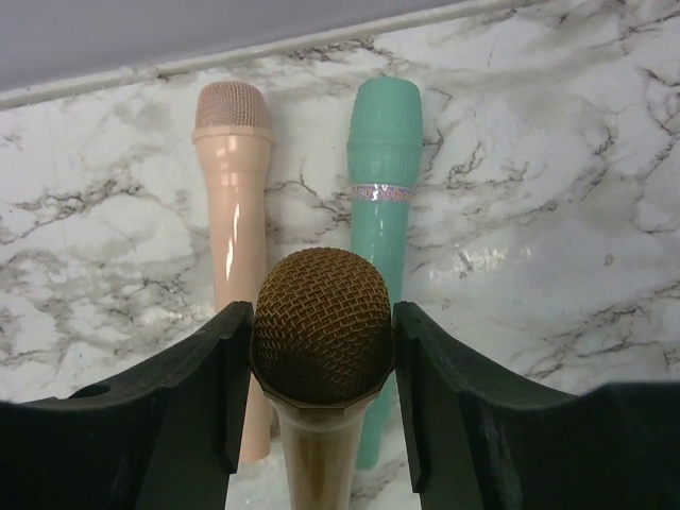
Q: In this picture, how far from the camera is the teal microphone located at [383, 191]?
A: Roughly 237 mm.
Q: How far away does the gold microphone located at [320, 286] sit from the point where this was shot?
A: It's roughly 138 mm from the lens.
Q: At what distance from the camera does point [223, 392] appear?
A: That's 107 mm.
